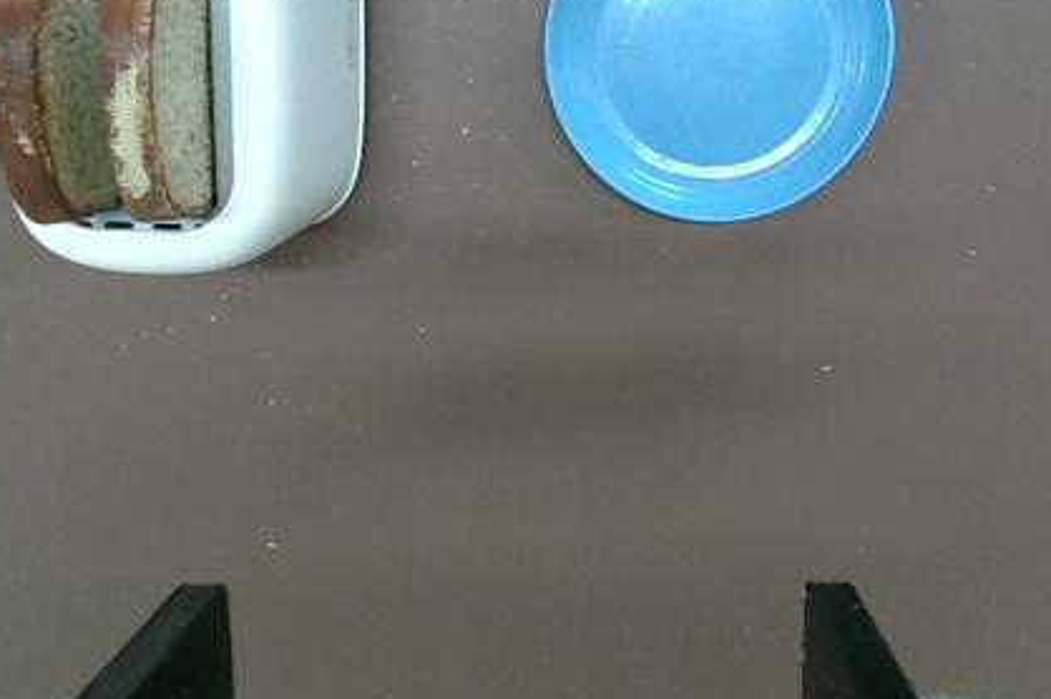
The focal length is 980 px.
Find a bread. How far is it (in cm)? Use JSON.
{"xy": [38, 8], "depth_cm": 35.3}
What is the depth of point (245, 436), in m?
0.623
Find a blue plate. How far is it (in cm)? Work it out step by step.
Position in the image: (720, 8)
Edge pixels: (546, 45), (893, 45)
Apparent span = 893 − 546 = 347 px
Actual span ≈ 19.6 cm
Depth = focal length × actual span / apparent span = 980 × 19.6 / 347 = 55.4 cm
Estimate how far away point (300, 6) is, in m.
0.439
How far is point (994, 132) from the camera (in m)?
0.585
